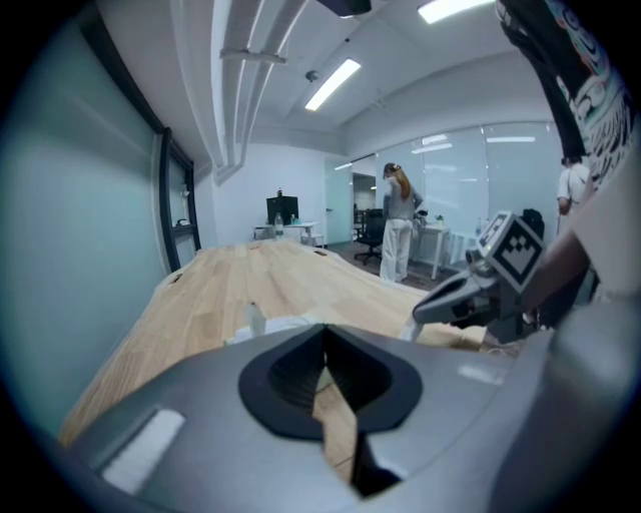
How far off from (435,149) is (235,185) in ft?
12.470

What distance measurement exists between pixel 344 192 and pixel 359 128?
177.3 cm

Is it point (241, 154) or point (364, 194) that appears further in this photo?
point (364, 194)

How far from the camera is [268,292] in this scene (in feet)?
1.313

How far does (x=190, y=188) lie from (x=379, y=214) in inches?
126.73

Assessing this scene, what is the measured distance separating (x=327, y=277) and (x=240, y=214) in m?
2.966

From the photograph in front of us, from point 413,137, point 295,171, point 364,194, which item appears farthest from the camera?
point 364,194

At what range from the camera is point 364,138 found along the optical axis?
3187 millimetres

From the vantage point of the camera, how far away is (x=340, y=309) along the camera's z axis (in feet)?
1.050

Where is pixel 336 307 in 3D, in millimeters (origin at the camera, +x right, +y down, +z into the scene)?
(28, 127, 329)

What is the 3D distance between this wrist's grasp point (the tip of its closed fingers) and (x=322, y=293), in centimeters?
28.9

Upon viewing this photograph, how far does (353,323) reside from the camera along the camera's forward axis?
0.893 feet

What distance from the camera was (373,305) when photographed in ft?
1.070

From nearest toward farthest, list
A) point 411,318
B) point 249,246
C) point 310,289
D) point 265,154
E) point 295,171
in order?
point 411,318 < point 310,289 < point 249,246 < point 265,154 < point 295,171

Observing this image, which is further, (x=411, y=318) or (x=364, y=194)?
(x=364, y=194)

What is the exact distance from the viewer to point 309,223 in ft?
8.669

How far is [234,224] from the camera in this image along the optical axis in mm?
2764

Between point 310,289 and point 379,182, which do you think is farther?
point 379,182

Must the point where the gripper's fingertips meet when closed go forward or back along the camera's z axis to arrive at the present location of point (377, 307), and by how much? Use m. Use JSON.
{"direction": "forward", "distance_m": 0.207}

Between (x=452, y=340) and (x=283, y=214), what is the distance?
2488mm

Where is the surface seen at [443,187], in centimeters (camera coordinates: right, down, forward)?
(204.5, -108.7, 206.3)

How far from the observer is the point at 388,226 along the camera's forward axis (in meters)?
1.745

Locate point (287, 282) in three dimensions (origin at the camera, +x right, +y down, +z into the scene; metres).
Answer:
(-0.112, 0.097, 0.462)

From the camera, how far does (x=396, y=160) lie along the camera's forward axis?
270.7 centimetres

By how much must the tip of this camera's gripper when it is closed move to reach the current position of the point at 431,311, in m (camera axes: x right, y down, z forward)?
(0.135, 0.026, 0.057)

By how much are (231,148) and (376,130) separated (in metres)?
3.061

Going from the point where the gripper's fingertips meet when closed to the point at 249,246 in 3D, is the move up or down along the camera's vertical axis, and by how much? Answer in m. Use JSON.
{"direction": "up", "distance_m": 0.085}
